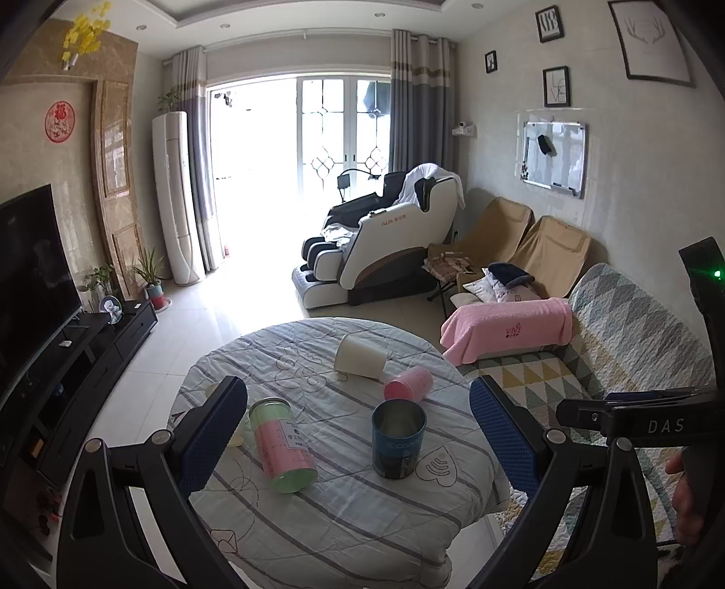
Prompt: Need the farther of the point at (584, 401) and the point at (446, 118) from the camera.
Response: The point at (446, 118)

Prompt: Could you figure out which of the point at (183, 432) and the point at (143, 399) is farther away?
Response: The point at (143, 399)

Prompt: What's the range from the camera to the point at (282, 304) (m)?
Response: About 2.16 m

